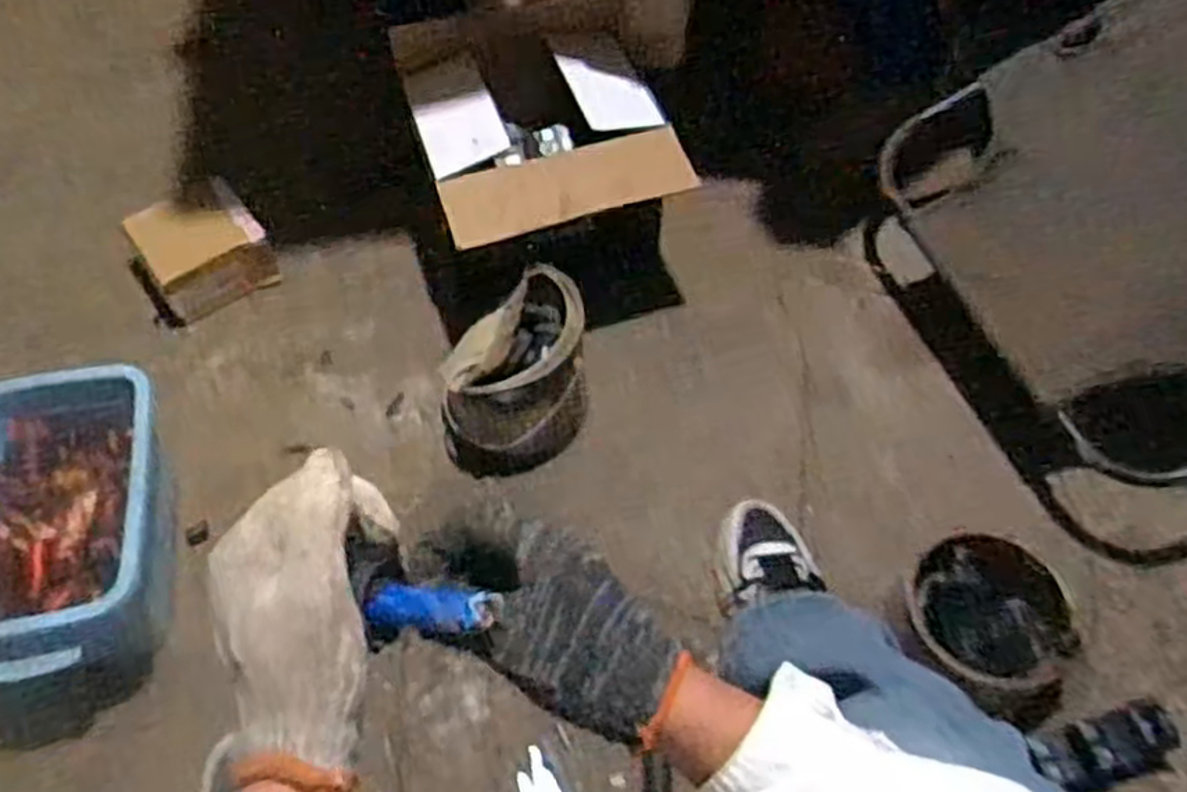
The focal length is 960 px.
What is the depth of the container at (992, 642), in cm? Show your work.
Edges: (920, 555), (1065, 680)
True size ≈ 18.1 cm
Size in pixels = √((1065 − 920)² + (680 − 555)²) = 191 px
Depth = focal length × true size / size in pixels = 960 × 18.1 / 191 = 91.0 cm
